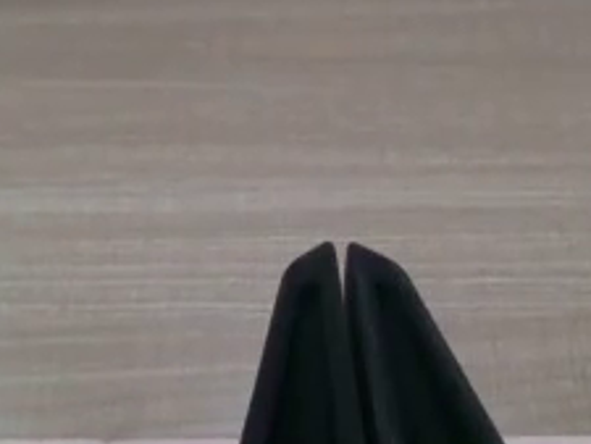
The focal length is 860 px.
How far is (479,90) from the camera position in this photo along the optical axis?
463mm

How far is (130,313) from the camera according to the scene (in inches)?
15.12

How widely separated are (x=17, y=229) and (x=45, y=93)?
9.0cm

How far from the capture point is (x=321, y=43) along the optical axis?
1.593ft

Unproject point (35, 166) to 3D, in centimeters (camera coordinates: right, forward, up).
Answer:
(-13.2, 43.7, 2.7)

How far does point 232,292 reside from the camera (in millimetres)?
391

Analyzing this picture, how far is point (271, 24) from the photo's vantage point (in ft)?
1.62

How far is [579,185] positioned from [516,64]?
83 millimetres

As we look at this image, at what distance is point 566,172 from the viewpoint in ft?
1.42

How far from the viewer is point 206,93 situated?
1.524 ft

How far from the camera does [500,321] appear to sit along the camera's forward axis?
0.38m

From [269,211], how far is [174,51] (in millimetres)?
123

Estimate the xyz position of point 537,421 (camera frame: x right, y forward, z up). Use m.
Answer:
(0.101, 0.355, -0.084)

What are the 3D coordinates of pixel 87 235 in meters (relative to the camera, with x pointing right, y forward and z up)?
(-0.100, 0.411, -0.007)

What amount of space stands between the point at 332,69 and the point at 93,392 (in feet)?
0.72

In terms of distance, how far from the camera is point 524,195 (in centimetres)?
42.4

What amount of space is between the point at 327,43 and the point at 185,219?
0.14 meters

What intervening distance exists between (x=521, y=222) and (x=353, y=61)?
0.13 metres
